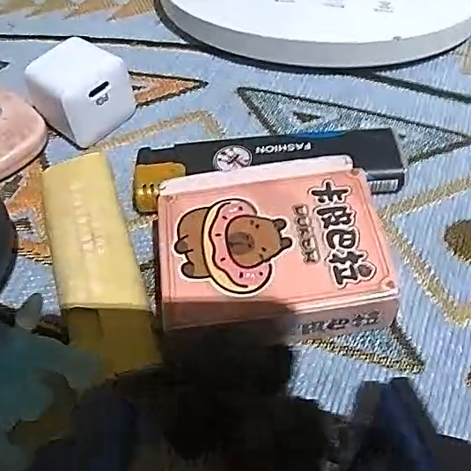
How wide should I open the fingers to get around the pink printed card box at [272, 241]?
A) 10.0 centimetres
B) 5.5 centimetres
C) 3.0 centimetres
B
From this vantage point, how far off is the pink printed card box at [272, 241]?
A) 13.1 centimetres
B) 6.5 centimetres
A
